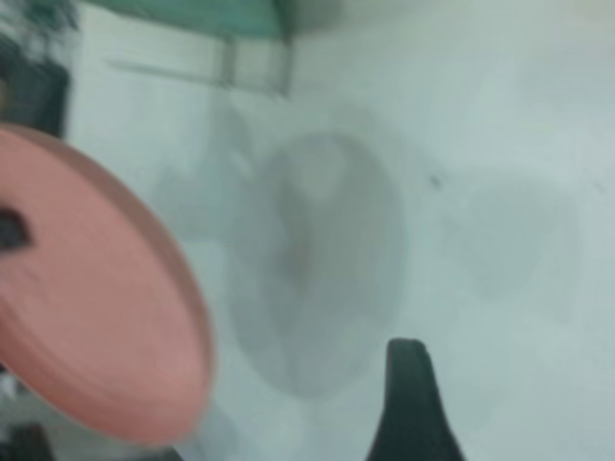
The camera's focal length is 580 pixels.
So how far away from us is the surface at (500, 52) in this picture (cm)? About 27.0 cm
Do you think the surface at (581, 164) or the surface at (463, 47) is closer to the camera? The surface at (581, 164)
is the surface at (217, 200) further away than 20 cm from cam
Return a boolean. True
